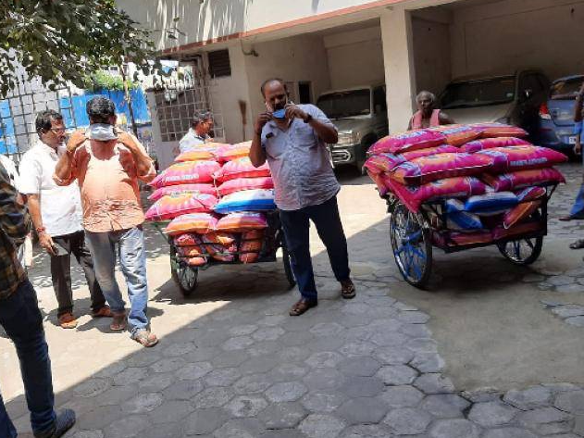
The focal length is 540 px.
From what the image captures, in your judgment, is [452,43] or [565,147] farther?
[452,43]

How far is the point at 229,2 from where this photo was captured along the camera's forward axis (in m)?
10.4

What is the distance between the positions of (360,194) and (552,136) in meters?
3.44

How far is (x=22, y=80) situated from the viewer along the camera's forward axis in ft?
29.0

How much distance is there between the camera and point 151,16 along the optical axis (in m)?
11.8

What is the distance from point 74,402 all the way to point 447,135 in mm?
3376

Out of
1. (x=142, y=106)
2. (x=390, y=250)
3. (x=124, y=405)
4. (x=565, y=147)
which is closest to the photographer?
(x=124, y=405)

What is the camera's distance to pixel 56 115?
4.44 meters

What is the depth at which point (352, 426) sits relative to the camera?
109 inches

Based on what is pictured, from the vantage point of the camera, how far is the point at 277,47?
12.7 metres

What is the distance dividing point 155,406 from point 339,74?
12781mm

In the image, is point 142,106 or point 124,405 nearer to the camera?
point 124,405

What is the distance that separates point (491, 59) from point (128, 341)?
12.3 metres

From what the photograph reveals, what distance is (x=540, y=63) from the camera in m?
13.0

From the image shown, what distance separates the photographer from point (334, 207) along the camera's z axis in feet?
14.0

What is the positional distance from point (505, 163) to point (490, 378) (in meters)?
1.72

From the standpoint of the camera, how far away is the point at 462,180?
4.02m

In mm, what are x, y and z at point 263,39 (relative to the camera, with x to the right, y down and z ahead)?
(-623, -3899, 11721)

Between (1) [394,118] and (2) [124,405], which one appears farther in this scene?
(1) [394,118]

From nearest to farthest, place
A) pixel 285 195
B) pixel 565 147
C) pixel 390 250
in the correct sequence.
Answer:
pixel 285 195 < pixel 390 250 < pixel 565 147

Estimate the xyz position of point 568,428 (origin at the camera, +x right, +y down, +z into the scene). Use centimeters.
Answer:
(127, 96, 253)

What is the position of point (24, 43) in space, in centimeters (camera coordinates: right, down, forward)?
(-292, -192, 589)

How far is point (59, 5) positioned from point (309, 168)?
3721 mm
